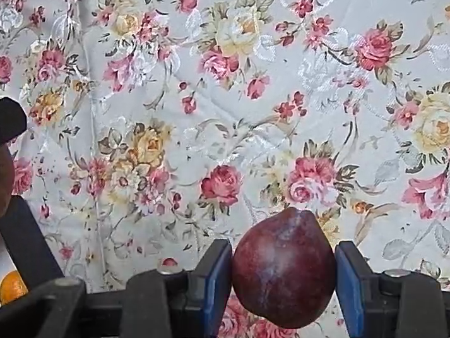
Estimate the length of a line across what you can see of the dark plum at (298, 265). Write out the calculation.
Real span ≈ 2.8 cm
Edges: (237, 297), (332, 249)
Span in the image = sqrt((332 - 237)^2 + (297 - 249)^2) = 106 px
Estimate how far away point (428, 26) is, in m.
0.243
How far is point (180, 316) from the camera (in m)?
0.089
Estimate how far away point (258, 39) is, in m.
0.264
